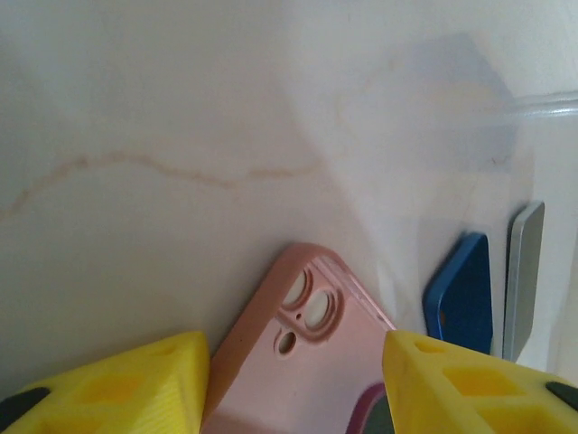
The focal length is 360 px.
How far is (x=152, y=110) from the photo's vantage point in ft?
0.27

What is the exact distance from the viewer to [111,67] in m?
0.07

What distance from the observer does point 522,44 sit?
0.857 feet

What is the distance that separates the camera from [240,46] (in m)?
0.10

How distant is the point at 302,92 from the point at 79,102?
65mm

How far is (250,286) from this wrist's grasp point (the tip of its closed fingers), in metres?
0.02

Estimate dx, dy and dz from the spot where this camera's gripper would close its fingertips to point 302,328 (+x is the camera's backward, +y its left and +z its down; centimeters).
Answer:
(-2.7, -0.3, 0.3)

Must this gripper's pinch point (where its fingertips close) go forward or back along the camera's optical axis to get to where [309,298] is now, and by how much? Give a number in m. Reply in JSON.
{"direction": "forward", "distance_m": 0.026}

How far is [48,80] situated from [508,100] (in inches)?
11.20

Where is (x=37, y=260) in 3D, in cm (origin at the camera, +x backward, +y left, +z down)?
(-6.9, 5.0, 0.9)

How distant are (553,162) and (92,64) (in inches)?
17.73

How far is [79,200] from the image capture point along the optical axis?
0.241ft

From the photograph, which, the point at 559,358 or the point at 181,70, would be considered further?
the point at 559,358

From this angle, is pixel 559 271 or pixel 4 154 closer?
pixel 4 154

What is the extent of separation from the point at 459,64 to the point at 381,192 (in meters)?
0.10

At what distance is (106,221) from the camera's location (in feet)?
0.25

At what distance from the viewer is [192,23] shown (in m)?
0.09

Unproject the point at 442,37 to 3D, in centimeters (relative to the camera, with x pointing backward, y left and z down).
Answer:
(-17.4, -7.5, -8.8)

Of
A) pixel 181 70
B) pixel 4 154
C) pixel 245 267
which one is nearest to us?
pixel 4 154

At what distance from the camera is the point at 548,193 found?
1.262 ft

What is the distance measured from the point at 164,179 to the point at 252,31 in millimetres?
48

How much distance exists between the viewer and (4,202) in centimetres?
6.5

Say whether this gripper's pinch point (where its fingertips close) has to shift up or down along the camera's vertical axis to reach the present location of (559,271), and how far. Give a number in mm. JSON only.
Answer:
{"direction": "down", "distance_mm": 41}

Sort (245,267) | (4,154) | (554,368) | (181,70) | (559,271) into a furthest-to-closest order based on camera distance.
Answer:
(554,368), (559,271), (245,267), (181,70), (4,154)

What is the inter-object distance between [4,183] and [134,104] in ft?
0.10

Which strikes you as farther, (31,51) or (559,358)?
(559,358)

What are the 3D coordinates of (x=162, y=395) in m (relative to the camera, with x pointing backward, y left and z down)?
(-0.064, 0.023, 0.032)
